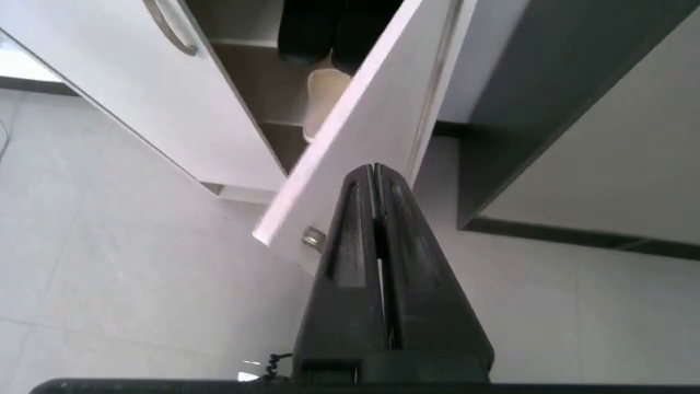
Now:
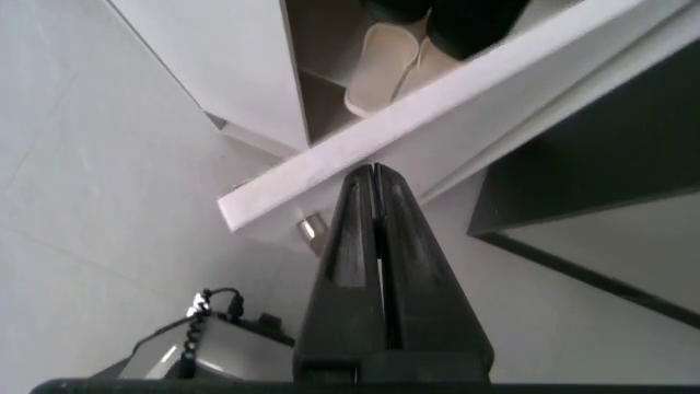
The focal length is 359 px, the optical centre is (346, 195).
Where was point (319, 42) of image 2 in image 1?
[273, 97]
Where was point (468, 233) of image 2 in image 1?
[458, 228]
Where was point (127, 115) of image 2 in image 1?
[136, 204]
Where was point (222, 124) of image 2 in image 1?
[218, 188]
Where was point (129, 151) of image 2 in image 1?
[143, 235]
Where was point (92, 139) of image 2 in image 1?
[110, 232]
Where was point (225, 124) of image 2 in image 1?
[222, 187]
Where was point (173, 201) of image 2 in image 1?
[189, 269]
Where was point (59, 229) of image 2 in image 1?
[94, 319]
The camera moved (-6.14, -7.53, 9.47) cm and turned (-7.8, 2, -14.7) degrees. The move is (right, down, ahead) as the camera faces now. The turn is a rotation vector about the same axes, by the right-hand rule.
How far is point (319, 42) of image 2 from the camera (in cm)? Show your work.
In image 1: (273, 97)
Lens distortion: small
Without the rotation = (273, 97) rotated by (7.8, -2, 14.7) degrees = (291, 23)
Disparity in x = 291 - 319 = -28 px
Pixels from centre = 291 - 346 = -55 px
Depth = (focal length * move right - pixels from centre * move ahead) / disparity = (359 * (-6.14) - (-55) * 9.47) / (-28) = (-2204.26 - (-520.85)) / (-28) = -1683.41 / (-28) = 60.1 cm
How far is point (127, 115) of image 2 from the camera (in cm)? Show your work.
In image 1: (136, 204)
Lens distortion: small
Without the rotation = (136, 204) rotated by (7.8, -2, 14.7) degrees = (126, 98)
Disparity in y = 98 - 115 = -17 px
Pixels from centre = 98 - 195 = -97 px
Depth = (focal length * move down - pixels from centre * move ahead) / disparity = (359 * (-7.53) - (-97) * 9.47) / (-17) = (-2703.27 - (-918.59)) / (-17) = -1784.68 / (-17) = 105.0 cm
